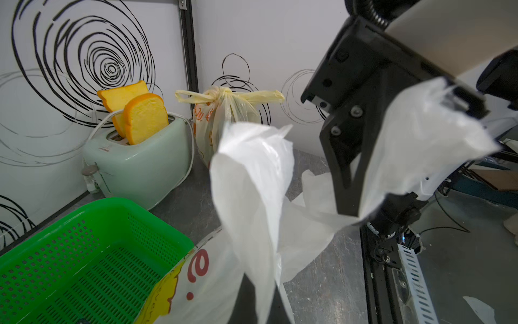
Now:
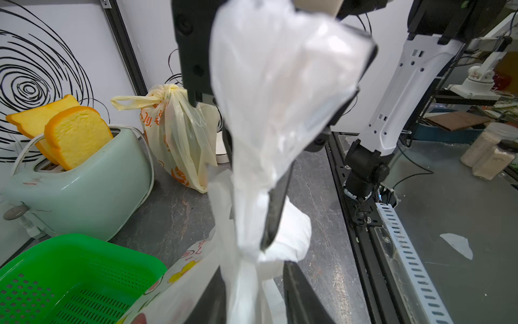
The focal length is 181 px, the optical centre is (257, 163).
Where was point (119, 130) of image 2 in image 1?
[174, 118]
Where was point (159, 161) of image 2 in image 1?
[200, 152]
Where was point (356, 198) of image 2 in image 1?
[378, 233]
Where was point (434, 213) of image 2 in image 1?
[460, 272]
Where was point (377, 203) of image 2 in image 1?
[399, 245]
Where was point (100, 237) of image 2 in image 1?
[143, 207]
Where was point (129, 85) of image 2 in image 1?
[185, 78]
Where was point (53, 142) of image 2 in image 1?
[128, 120]
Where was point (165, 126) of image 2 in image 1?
[213, 123]
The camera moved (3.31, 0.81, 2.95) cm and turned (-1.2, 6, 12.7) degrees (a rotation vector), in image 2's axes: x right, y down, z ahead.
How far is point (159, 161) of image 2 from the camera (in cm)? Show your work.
Match in image 1: (200, 152)
Lens distortion: small
Corrected for the turn = (200, 152) rotated by (1.2, -6, -12.7) degrees = (177, 163)
Parallax in x = 177 − 159 = 18 px
Pixels from centre = 177 − 257 = -80 px
Depth = (focal length × move right − pixels from centre × move ahead) ÷ parallax = (181 × 3.31 − (-80) × 2.95) ÷ 18 = (599.11 − (-236)) ÷ 18 = 835.11 ÷ 18 = 46.4 cm
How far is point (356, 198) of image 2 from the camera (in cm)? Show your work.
Match in image 1: (378, 233)
Lens distortion: small
Corrected for the turn = (378, 233) rotated by (1.2, -6, -12.7) degrees = (363, 200)
Parallax in x = 363 − 356 = 7 px, too small to triangulate
Depth by eye ≈ 47.4 cm
